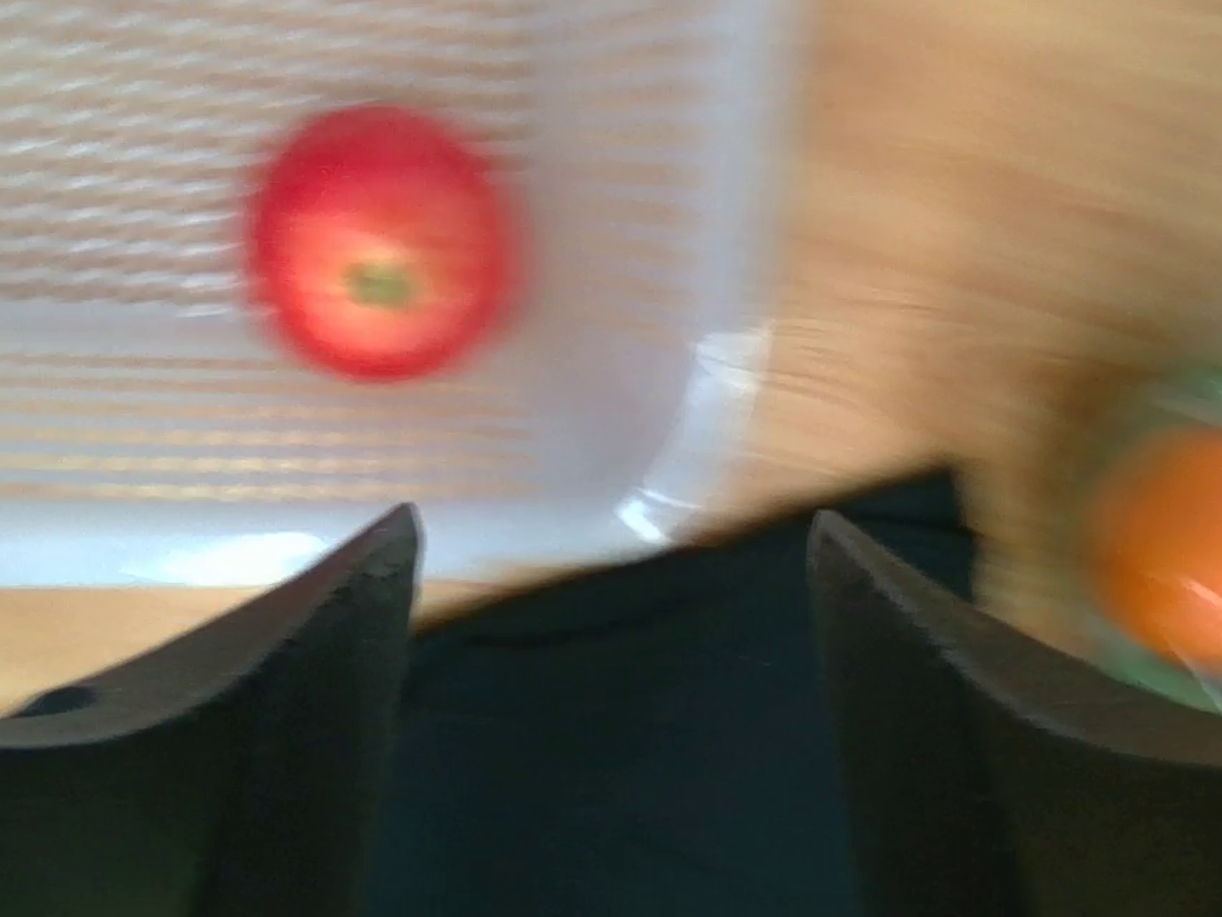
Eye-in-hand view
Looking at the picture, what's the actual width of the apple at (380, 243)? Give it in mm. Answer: 72
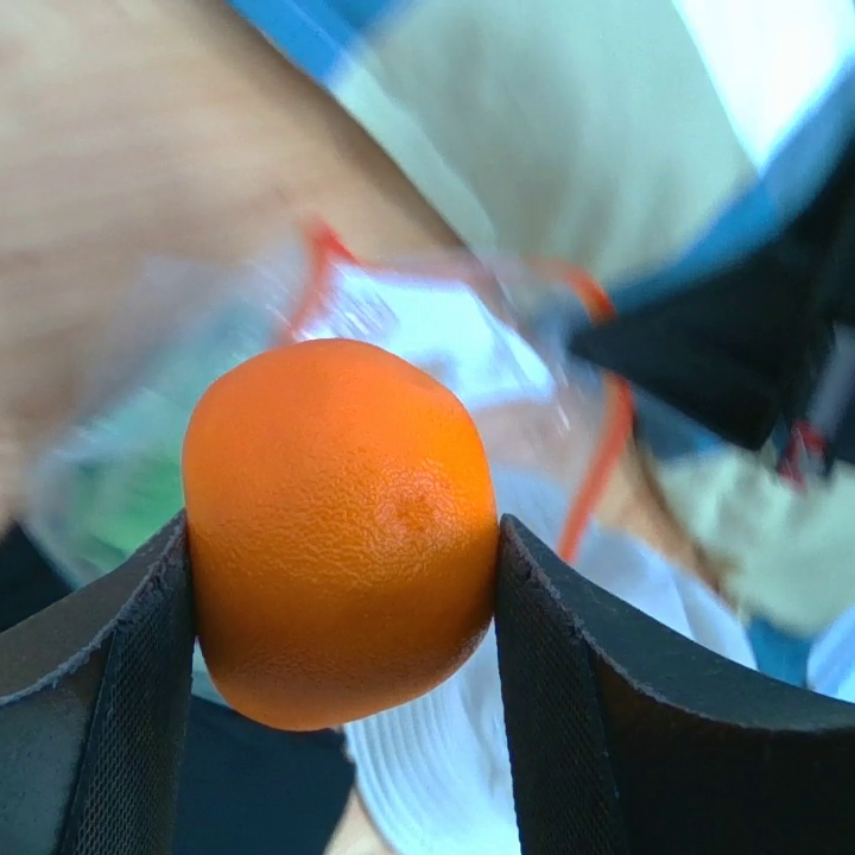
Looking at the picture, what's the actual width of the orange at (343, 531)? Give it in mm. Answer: 53
